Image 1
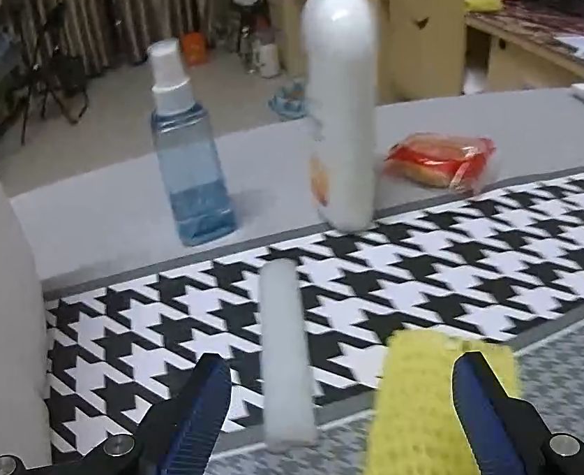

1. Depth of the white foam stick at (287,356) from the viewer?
About 0.205 meters.
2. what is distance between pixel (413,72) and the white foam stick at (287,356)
About 1.129 meters.
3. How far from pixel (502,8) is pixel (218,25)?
About 2.675 meters.
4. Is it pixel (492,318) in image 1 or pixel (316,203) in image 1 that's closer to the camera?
Pixel (492,318) in image 1.
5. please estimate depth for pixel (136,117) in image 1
About 2.363 meters.
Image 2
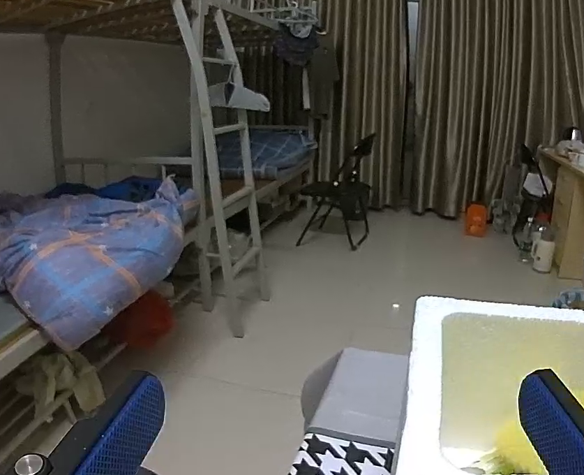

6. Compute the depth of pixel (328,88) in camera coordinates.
About 3.509 meters.
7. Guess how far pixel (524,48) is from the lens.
About 3.038 meters.
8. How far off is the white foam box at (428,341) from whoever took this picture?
About 0.243 meters.
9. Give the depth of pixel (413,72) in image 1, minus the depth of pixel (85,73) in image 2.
-1.138 meters.
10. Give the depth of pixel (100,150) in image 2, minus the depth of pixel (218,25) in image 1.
-0.552 meters.
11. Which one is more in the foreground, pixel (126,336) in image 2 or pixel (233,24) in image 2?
Pixel (126,336) in image 2.
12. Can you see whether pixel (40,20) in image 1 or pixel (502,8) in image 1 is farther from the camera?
Pixel (40,20) in image 1.
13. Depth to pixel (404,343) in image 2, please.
About 1.832 meters.
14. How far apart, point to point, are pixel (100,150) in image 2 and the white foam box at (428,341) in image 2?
About 2.695 meters.
